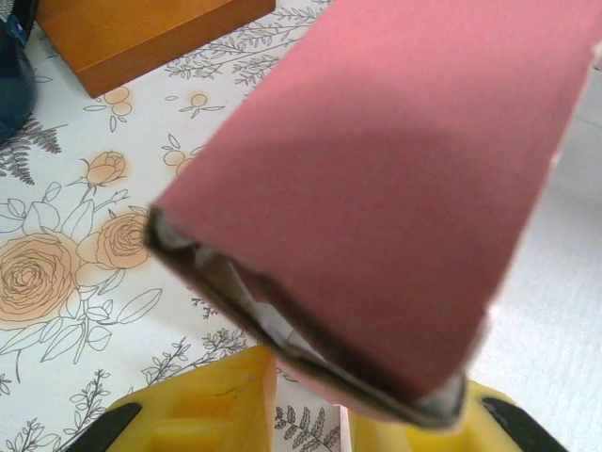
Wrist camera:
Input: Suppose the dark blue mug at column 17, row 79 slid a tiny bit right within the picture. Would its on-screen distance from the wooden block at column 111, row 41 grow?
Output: no
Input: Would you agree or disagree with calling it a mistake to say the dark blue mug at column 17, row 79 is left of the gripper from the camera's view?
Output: disagree
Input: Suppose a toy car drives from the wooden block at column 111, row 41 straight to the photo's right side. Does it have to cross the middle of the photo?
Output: yes
